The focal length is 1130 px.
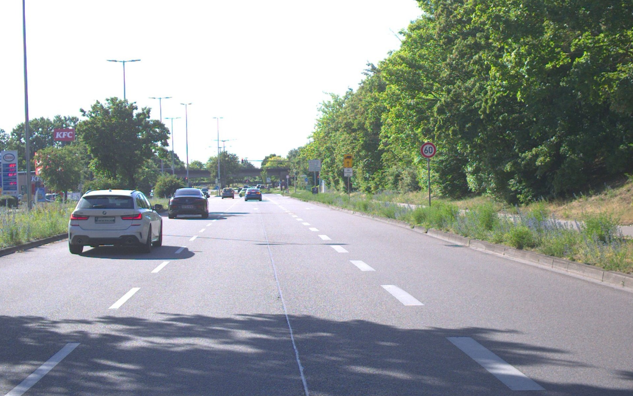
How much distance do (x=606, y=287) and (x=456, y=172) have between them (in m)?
44.7

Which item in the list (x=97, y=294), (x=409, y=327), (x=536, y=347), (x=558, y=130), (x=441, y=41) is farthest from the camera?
(x=441, y=41)

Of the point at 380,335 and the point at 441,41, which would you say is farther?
the point at 441,41

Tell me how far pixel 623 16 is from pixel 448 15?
2651cm

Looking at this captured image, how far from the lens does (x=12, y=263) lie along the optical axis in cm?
2216

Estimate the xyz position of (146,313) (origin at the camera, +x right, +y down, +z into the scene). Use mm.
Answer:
(-2036, 1370, 13557)

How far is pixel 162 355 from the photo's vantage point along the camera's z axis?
33.4ft

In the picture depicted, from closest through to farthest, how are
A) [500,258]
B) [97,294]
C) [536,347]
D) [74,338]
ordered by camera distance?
[536,347] < [74,338] < [97,294] < [500,258]

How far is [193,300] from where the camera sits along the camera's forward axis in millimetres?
14999

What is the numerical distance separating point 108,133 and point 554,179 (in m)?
30.2

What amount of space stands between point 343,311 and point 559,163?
95.8ft

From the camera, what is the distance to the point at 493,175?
171 ft

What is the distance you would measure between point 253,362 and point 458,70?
40100 mm

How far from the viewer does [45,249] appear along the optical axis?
87.4 feet

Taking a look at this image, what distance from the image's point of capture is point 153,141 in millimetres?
65962

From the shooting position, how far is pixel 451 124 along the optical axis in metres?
46.0

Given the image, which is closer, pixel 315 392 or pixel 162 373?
pixel 315 392

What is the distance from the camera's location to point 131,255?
80.0 feet

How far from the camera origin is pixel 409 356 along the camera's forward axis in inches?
400

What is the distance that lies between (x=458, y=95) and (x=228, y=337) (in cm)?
3584

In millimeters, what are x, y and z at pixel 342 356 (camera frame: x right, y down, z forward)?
(237, 1409, 10149)

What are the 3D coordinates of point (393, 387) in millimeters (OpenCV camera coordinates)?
(586, 1430, 8630)

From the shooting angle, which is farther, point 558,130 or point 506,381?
point 558,130
